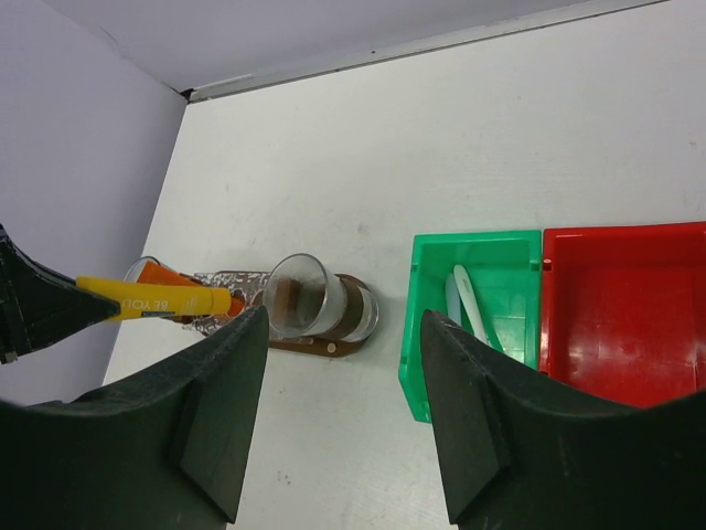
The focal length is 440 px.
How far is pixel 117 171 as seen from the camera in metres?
0.84

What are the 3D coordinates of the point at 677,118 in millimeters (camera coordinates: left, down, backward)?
(-314, -139, -412)

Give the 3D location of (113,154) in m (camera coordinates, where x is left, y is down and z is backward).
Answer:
(0.460, -0.211, -0.833)

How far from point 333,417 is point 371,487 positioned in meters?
0.09

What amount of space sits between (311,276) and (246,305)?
10.2 cm

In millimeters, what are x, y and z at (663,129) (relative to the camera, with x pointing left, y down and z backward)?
(-303, -129, -416)

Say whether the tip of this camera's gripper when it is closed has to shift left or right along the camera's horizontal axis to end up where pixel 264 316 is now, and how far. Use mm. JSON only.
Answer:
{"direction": "left", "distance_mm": 26}

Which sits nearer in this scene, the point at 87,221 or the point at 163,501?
the point at 163,501

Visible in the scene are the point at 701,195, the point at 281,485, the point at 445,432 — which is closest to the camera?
the point at 445,432

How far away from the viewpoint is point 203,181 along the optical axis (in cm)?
78.6

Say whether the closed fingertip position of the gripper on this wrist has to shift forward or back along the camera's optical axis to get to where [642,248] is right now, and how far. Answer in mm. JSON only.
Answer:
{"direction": "forward", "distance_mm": 203}

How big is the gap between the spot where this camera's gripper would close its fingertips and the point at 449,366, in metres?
0.05

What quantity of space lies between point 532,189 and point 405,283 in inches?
6.85

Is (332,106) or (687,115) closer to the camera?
(687,115)

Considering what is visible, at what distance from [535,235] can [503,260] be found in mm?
63

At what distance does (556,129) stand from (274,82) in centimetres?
49.8

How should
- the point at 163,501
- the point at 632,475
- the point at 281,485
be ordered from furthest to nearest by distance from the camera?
the point at 281,485, the point at 163,501, the point at 632,475

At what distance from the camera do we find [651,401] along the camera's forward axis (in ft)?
1.18

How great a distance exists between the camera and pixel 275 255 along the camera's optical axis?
640 millimetres

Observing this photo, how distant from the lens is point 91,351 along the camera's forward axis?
0.82 metres

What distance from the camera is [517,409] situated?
6.5 cm

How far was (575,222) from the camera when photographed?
43.5 centimetres

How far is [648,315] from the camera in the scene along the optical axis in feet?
1.24

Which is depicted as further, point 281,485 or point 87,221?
point 87,221

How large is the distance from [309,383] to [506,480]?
1.635ft

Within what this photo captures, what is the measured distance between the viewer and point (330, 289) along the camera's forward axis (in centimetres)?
40.8

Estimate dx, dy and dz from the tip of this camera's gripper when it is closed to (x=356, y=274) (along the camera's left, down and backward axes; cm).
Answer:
(-1.1, -0.5, -40.7)
